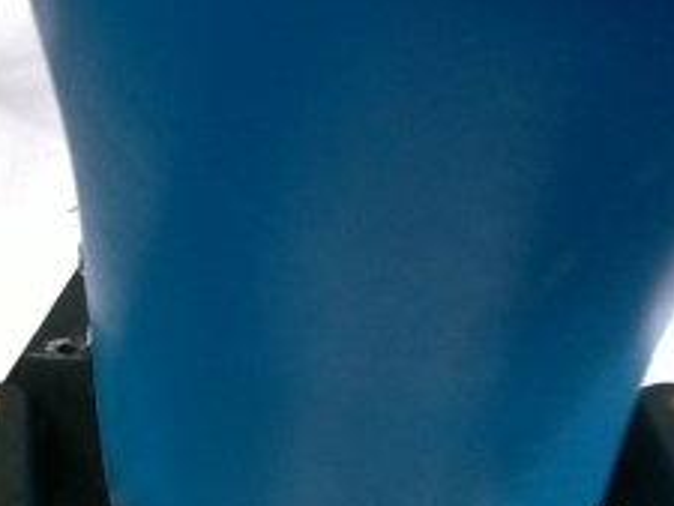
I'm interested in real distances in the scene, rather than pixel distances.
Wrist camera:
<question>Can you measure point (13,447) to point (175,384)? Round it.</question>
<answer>Approximately 2 centimeters</answer>
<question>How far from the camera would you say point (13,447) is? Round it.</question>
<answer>Approximately 6 centimeters</answer>
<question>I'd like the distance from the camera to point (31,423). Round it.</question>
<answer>Approximately 7 centimeters</answer>
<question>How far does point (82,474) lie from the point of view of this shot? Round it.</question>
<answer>Approximately 8 centimeters</answer>
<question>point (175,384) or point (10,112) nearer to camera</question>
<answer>Point (175,384)</answer>
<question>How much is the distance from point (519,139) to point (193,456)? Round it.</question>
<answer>Approximately 4 centimeters</answer>
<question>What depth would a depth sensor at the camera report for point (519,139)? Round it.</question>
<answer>Approximately 4 centimeters</answer>
